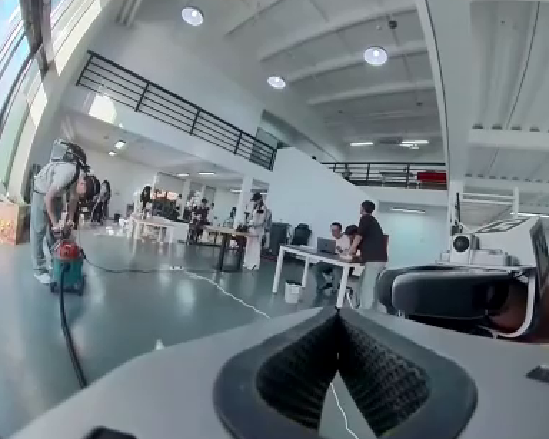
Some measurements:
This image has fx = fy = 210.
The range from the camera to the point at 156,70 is 4794 millimetres.
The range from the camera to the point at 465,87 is 1126 millimetres.
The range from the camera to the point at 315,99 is 7824 millimetres.
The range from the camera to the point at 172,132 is 5394 millimetres.
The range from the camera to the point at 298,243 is 6262 millimetres.
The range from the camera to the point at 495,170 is 2556 millimetres.
